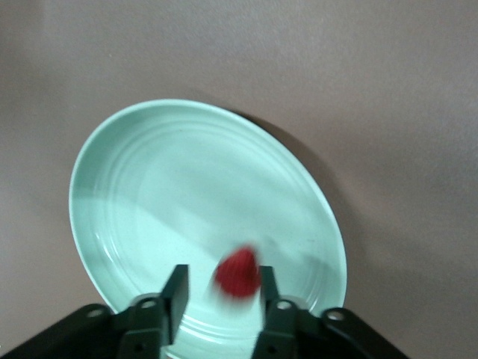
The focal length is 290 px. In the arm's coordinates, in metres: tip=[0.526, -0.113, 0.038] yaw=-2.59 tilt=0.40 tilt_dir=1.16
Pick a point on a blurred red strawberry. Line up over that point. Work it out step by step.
Blurred red strawberry: at (237, 272)
Where the gripper would land: (234, 274)
Offset right in the picture: about 0.002 m
Offset up in the picture: about 0.001 m
Picture right, in the arm's axes = (cos(yaw), sin(yaw)) = (cos(-2.59), sin(-2.59)) = (-0.852, -0.524)
Picture up, in the arm's axes = (-sin(yaw), cos(yaw)) = (0.524, -0.852)
Move = offset right * picture right + offset up * picture up = 0.002 * (-0.852, -0.524) + 0.001 * (0.524, -0.852) = (-0.001, -0.002) m
Goal = tip + move = (0.526, -0.113) + (-0.001, -0.002) = (0.525, -0.115) m
Length of the move = sqrt((-0.001)^2 + (-0.002)^2) = 0.002 m
Lined up to begin with (within 0.02 m)? 0.002 < 0.02, so yes
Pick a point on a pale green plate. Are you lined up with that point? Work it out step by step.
Pale green plate: at (186, 187)
Where the gripper would land: (234, 274)
Offset right in the picture: about -0.042 m
Offset up in the picture: about 0.046 m
Picture right, in the arm's axes = (cos(yaw), sin(yaw)) = (cos(-2.59), sin(-2.59)) = (-0.852, -0.524)
Picture up, in the arm's axes = (-sin(yaw), cos(yaw)) = (0.524, -0.852)
Move = offset right * picture right + offset up * picture up = -0.042 * (-0.852, -0.524) + 0.046 * (0.524, -0.852) = (0.060, -0.017) m
Goal = tip + move = (0.526, -0.113) + (0.060, -0.017) = (0.586, -0.130) m
Length of the move = sqrt(0.060^2 + (-0.017)^2) = 0.062 m
Lined up (within 0.02 m)? 0.062 >= 0.02, so no
